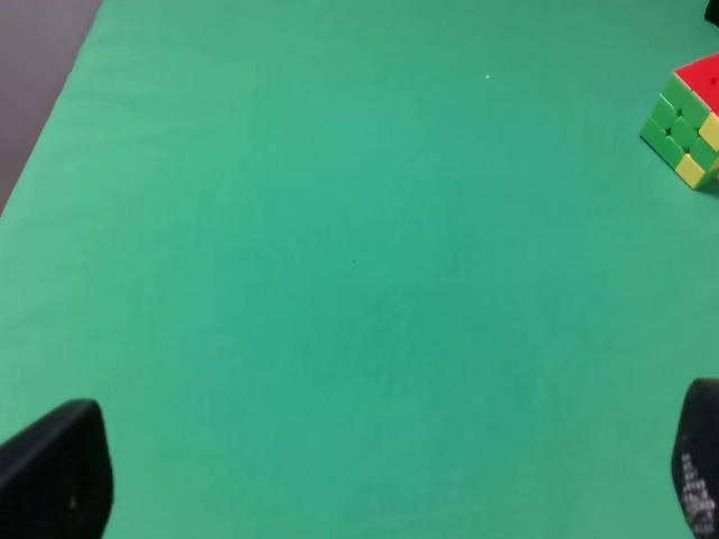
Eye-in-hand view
- please estimate depth for the spot at (518, 317)
A rough figure will do. Don't use digits.
- Thirty-nine centimetres
- Is the spot at (73, 228) at less than 25 centimetres from the camera? Answer yes or no.
- No
- Would you say the spot at (592, 45) or the spot at (383, 392) is farther from the camera?
- The spot at (592, 45)
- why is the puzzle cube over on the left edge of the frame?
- It's actually at the right edge of the frame.
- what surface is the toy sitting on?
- a plain green tabletop or cloth
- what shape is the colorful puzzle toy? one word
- Cube
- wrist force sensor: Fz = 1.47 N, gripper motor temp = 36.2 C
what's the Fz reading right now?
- 1.47 N
